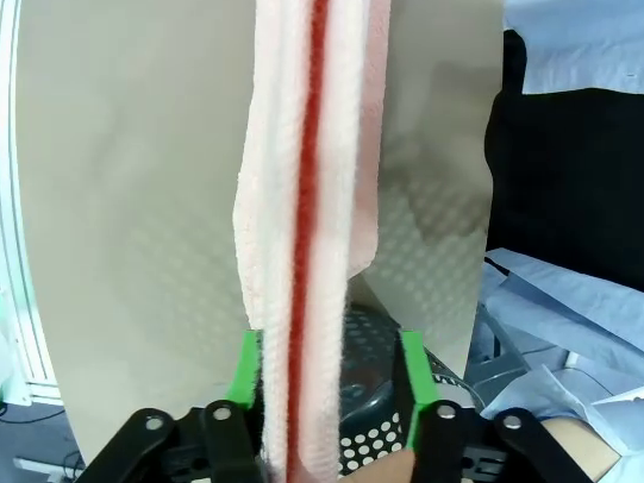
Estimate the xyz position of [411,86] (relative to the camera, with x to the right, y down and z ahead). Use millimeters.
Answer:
(104, -180, 469)

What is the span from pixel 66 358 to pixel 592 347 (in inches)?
24.63

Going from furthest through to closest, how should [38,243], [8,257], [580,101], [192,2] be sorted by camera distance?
[8,257] > [38,243] > [192,2] > [580,101]

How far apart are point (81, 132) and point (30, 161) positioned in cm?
7.9

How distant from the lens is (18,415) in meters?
1.523

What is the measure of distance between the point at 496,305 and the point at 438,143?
0.677ft

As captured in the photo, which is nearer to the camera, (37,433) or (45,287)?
(45,287)

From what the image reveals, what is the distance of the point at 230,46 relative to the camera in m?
0.427

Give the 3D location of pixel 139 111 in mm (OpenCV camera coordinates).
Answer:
(-201, -144, 431)

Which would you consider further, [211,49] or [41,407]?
[41,407]

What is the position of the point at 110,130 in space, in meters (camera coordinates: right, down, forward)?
(-0.238, -0.124, 0.431)

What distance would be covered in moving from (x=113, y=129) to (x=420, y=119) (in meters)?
0.353

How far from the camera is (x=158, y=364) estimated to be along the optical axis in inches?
20.41

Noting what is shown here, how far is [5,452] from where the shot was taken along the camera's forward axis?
5.112ft

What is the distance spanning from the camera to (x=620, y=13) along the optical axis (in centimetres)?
29.7

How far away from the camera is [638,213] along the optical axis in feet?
1.023

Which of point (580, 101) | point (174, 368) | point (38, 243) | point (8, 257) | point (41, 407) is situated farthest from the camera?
point (41, 407)

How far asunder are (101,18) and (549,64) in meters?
0.509

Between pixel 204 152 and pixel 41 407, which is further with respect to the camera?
pixel 41 407

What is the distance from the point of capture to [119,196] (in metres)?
0.454

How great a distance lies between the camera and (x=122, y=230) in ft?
1.523

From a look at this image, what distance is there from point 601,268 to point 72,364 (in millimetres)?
643

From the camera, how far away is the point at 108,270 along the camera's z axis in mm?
475
